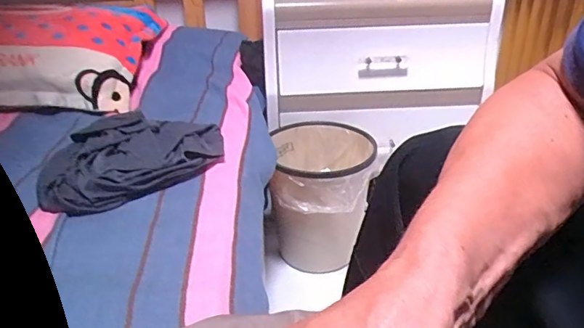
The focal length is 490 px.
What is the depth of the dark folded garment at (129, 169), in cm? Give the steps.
Endpoints: (36, 197), (218, 126)
Actual size: about 28.8 cm
Apparent size = sqrt((218 - 36)^2 + (197 - 126)^2) = 195 px
Distance from the camera = focal length * actual size / apparent size = 490 * 28.8 / 195 = 72.4 cm
